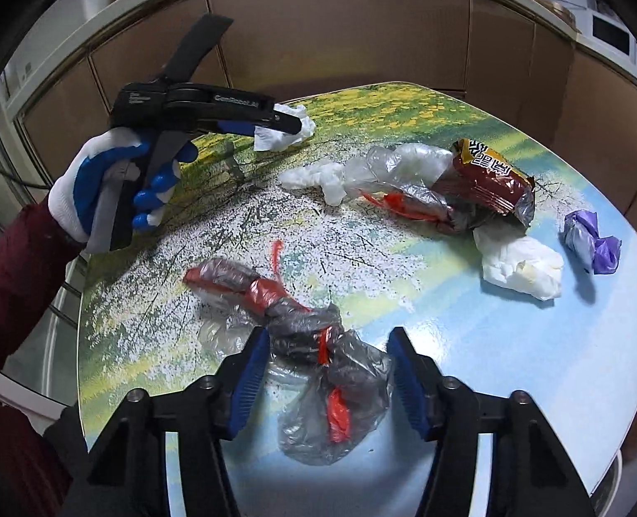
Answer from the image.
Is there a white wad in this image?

Yep

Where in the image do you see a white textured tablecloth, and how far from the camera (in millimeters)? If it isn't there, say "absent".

absent

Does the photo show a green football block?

Nope

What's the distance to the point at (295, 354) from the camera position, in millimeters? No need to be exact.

119 millimetres

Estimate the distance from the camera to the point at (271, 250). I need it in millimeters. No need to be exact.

175 millimetres

